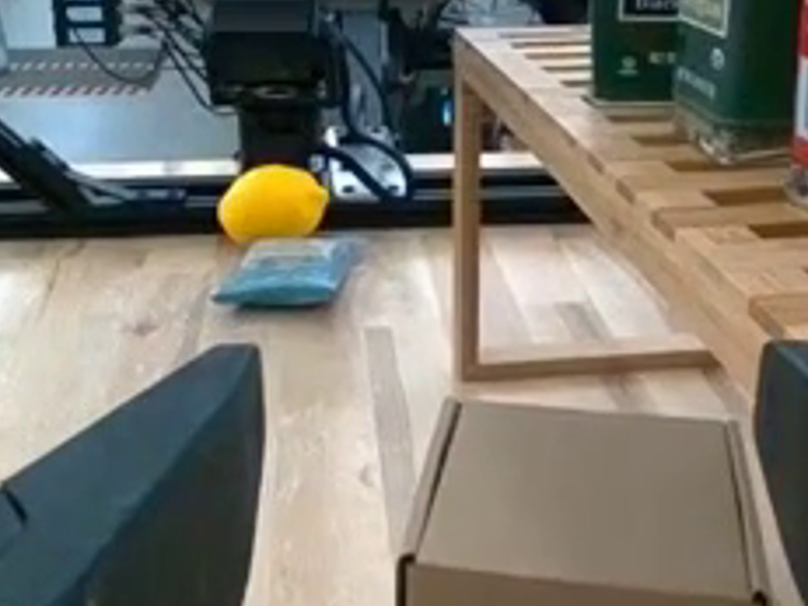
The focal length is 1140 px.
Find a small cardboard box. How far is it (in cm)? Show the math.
Location: (578, 565)
Edge pixels: (400, 557), (759, 587)
Size in pixels = sqrt((759 - 400)^2 + (587 - 557)^2) = 360 px
Physical size ≈ 10.1 cm
Distance from the camera = focal length * physical size / size in pixels = 1140 * 10.1 / 360 = 32.0 cm
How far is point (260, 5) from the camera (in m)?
0.680
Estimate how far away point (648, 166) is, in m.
0.294
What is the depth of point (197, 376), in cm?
9.5
